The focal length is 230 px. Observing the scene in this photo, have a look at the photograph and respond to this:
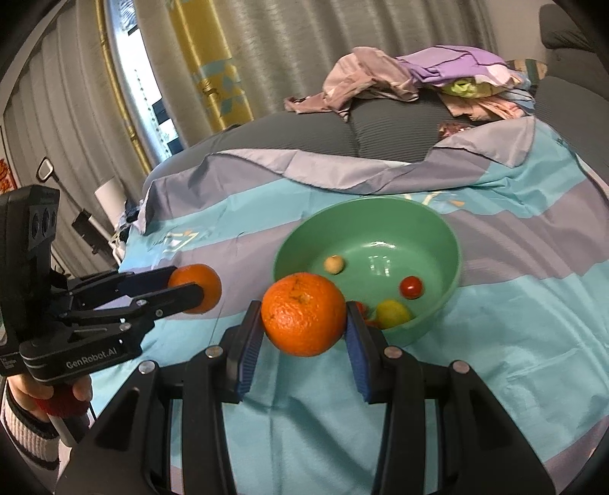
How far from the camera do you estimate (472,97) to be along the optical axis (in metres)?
0.365

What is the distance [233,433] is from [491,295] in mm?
326

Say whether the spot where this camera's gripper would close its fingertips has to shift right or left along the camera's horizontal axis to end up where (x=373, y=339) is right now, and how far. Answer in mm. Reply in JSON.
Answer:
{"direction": "right", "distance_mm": 26}

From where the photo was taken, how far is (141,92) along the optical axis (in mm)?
794

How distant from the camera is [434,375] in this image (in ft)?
0.210

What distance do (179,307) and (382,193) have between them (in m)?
0.407

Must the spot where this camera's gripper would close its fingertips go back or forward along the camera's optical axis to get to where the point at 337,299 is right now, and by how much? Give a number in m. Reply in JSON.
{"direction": "back", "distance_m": 0.023}

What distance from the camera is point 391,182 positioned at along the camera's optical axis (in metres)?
0.424

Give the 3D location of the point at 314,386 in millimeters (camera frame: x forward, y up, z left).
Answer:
(205, -137, -9)

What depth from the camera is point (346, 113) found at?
0.531m

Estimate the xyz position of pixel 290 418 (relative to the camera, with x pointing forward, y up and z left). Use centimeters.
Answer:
(16.7, -14.9, 1.4)

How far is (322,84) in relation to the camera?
32.84 inches

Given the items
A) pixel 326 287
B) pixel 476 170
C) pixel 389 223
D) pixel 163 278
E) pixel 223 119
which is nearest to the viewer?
pixel 326 287

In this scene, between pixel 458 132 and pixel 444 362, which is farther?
pixel 458 132

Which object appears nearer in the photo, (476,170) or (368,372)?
(368,372)

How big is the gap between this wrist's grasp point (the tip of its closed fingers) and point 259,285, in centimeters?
21.3

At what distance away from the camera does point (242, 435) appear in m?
0.162

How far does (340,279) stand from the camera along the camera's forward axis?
1.016ft

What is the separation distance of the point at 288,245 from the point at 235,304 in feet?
0.415

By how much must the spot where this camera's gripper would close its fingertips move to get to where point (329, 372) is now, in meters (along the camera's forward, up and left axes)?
(0.085, -0.089, -0.022)

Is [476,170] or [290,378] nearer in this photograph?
[290,378]

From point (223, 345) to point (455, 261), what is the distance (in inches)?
8.36

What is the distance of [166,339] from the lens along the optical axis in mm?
312

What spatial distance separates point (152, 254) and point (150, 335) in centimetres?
30.2

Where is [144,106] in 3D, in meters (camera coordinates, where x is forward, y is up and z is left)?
(0.831, 0.750, 0.849)

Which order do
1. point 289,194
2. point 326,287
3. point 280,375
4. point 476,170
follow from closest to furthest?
point 326,287 < point 280,375 < point 476,170 < point 289,194

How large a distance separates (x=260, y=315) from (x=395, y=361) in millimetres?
64
